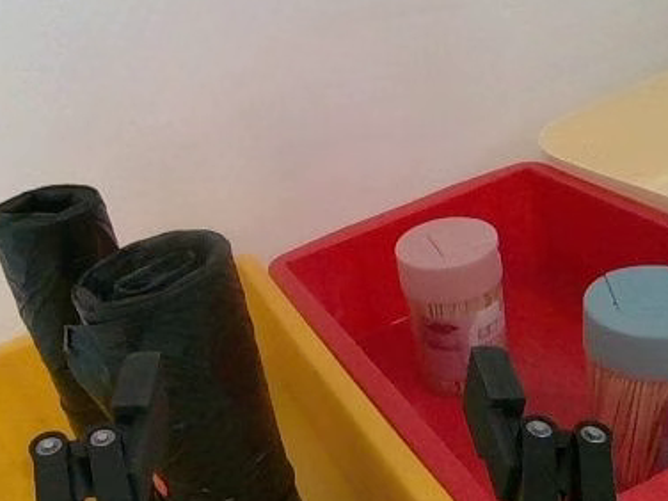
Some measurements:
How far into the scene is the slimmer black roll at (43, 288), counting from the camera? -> ~275mm
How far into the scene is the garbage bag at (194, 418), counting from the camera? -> ~206mm
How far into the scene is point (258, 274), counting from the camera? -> ~380mm
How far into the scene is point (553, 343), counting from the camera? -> ~386mm
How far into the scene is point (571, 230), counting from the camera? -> ~410mm
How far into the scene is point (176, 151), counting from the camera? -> ~443mm
